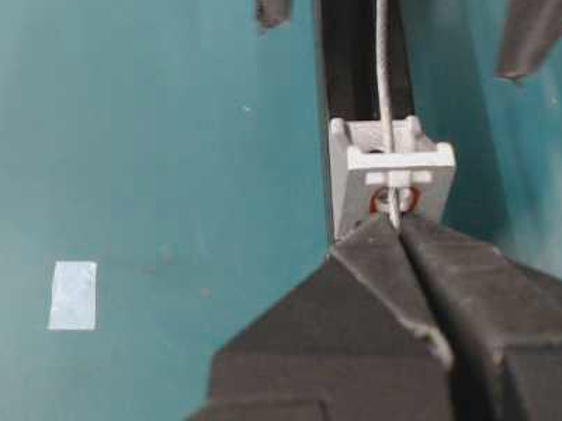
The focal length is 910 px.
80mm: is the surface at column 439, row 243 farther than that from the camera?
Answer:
Yes.
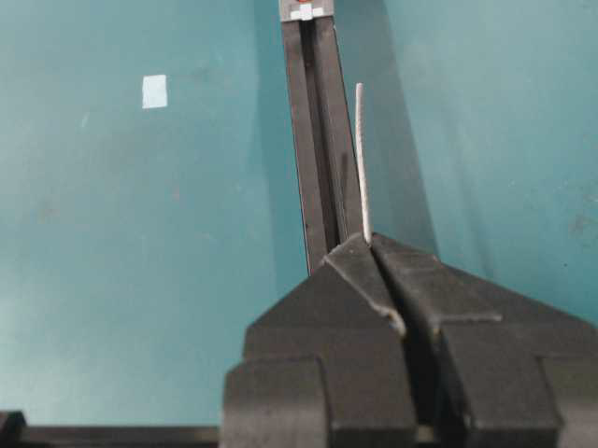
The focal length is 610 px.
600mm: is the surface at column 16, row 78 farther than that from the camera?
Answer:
No.
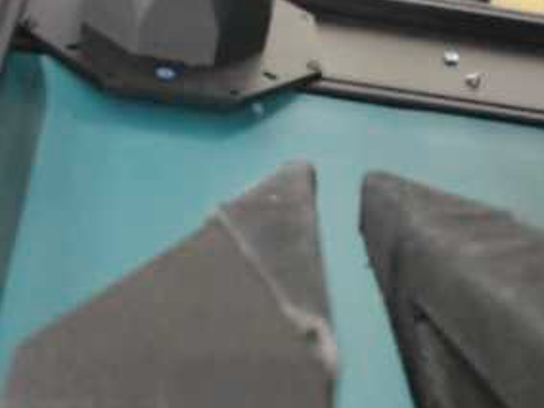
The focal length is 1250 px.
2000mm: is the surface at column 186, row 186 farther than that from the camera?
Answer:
No.
